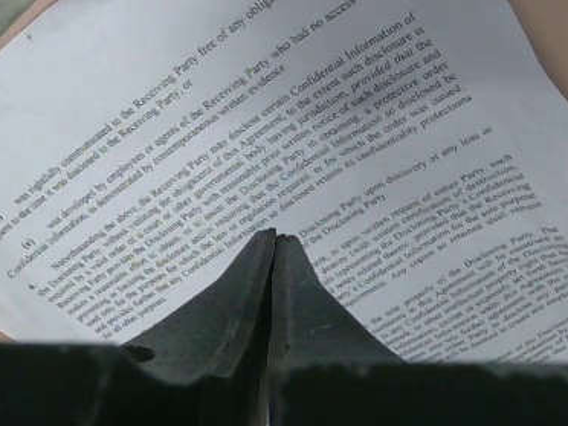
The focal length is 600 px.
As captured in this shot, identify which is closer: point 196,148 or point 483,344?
point 196,148

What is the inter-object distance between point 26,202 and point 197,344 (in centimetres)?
14.2

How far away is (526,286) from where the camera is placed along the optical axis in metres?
0.22

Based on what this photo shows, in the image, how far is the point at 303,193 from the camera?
19.6cm

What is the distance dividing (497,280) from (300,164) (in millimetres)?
86

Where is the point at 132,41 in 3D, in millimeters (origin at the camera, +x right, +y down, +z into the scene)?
(-43, -49, 168)

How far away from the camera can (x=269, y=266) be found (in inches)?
4.66

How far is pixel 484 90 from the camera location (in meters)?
0.17

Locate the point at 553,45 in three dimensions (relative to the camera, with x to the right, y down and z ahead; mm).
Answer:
(78, -49, 168)

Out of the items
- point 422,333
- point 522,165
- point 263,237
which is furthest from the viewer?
point 422,333

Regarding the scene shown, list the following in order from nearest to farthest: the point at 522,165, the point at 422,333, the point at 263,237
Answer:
1. the point at 263,237
2. the point at 522,165
3. the point at 422,333

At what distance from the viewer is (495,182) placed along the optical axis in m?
0.19

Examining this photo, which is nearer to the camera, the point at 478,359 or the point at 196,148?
the point at 196,148

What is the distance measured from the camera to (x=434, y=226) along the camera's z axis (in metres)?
0.20

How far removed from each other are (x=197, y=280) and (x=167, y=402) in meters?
0.17

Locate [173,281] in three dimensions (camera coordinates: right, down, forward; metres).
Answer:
(-0.040, 0.024, 0.218)

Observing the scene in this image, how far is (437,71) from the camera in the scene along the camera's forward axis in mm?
170

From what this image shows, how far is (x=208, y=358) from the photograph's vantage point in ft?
0.24

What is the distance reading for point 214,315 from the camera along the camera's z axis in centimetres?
9.2

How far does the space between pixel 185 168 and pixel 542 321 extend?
14.5cm

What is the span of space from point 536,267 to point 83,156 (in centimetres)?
16.0

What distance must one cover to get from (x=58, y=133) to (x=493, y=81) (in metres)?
0.13

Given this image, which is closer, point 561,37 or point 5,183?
point 561,37
